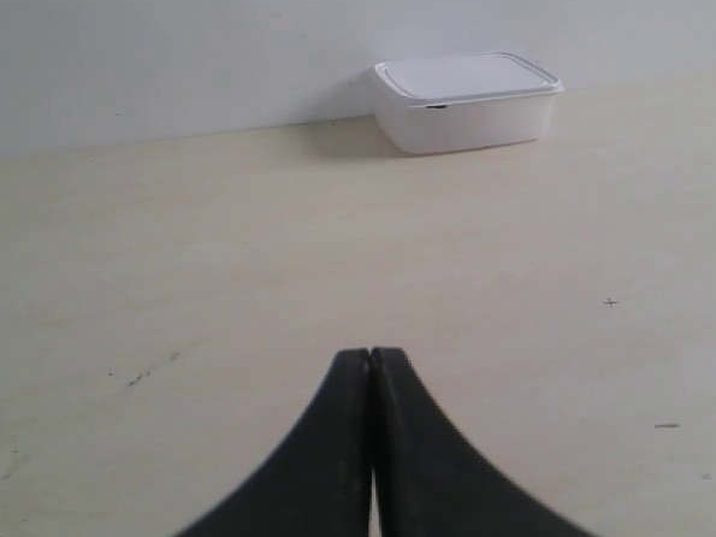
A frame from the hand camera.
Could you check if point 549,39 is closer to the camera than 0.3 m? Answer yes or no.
no

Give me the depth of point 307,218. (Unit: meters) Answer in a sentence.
Relative to the camera, point 307,218 sits at a depth of 0.508 m.

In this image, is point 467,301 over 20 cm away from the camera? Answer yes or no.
yes

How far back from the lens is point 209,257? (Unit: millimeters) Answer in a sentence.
Point 209,257 is at a depth of 463 mm.

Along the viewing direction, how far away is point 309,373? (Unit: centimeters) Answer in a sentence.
Looking through the camera, point 309,373 is about 36.4 cm away.

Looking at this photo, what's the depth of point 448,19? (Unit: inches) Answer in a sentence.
Point 448,19 has a depth from the camera of 25.6 in.

